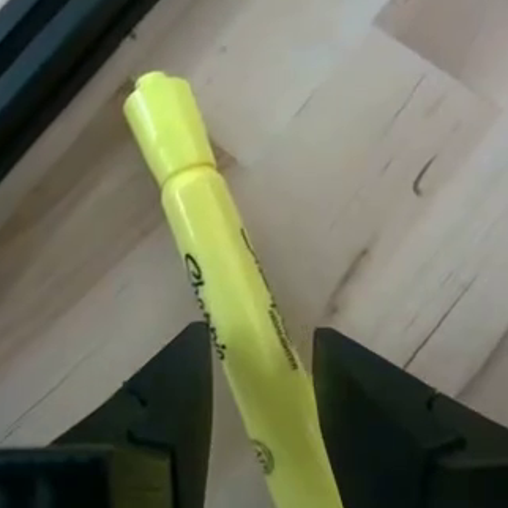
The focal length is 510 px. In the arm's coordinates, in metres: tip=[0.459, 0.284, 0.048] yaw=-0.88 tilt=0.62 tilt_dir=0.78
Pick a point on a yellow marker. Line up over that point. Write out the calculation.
Yellow marker: pixel (216, 310)
Spot straight below the gripper: (267, 349)
Offset right in the picture ≈ -0.011 m
Offset up in the picture ≈ 0.009 m
Picture right, in the arm's axes = (cos(yaw), sin(yaw)) = (cos(-0.88), sin(-0.88)) = (0.637, -0.771)
Picture up, in the arm's axes = (-sin(yaw), cos(yaw)) = (0.771, 0.637)
Move = offset right * picture right + offset up * picture up = -0.011 * (0.637, -0.771) + 0.009 * (0.771, 0.637) = (0.000, 0.014) m
New position = tip + move = (0.459, 0.284) + (0.000, 0.014) = (0.459, 0.298) m
Distance to move = sqrt(0.000^2 + 0.014^2) = 0.014 m
Lined up already (within 0.02 m)? 0.014 < 0.02, so yes
